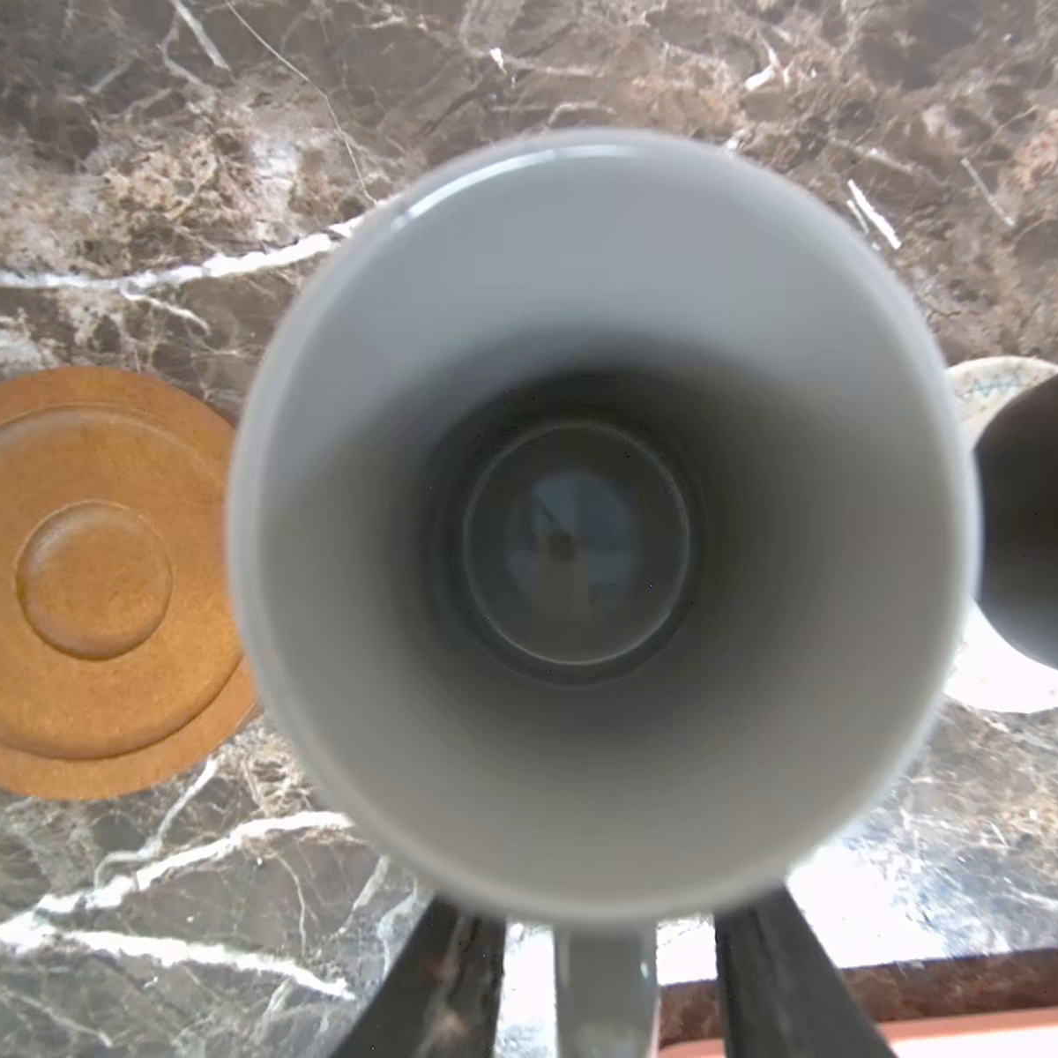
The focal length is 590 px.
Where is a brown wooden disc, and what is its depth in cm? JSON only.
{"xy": [48, 622], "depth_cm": 16.2}
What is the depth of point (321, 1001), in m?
0.17
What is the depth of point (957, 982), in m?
0.19
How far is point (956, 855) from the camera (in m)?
0.19
